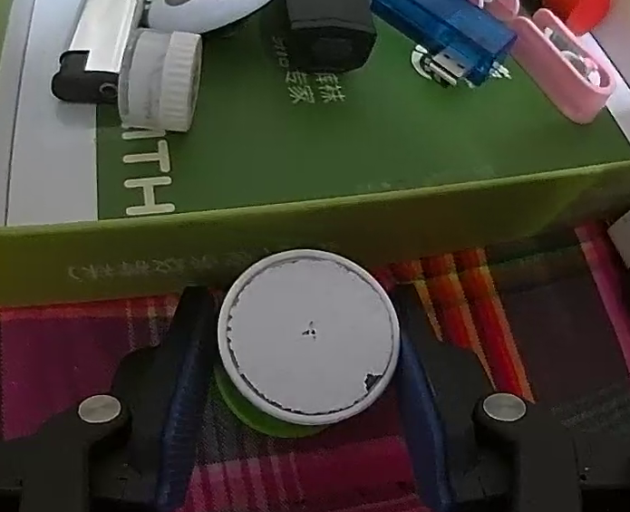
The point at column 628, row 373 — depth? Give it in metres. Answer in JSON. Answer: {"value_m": 0.144}
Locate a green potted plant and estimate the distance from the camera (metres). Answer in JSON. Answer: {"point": null, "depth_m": null}
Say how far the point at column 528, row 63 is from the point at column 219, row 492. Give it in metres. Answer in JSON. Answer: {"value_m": 0.177}
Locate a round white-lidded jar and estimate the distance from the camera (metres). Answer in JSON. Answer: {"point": [308, 337], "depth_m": 0.101}
